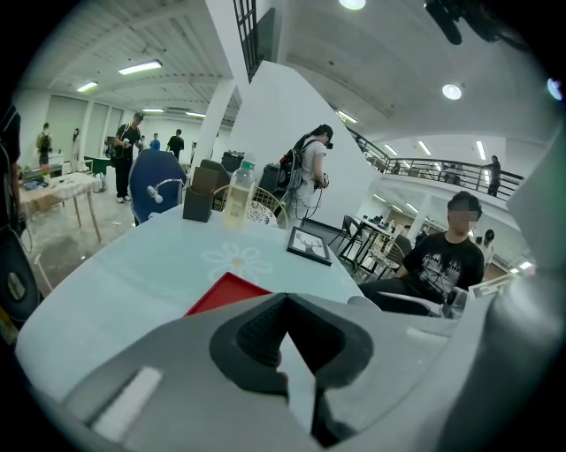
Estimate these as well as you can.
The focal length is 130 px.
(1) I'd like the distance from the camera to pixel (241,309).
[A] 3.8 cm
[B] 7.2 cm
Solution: B
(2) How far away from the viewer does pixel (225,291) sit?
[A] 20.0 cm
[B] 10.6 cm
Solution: A
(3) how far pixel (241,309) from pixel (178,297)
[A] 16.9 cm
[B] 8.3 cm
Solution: A
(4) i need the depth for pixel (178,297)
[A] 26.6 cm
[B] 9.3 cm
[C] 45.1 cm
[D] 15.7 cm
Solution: D
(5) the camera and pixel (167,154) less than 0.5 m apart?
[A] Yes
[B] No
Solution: B
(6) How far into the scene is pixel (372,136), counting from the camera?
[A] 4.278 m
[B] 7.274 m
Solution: A
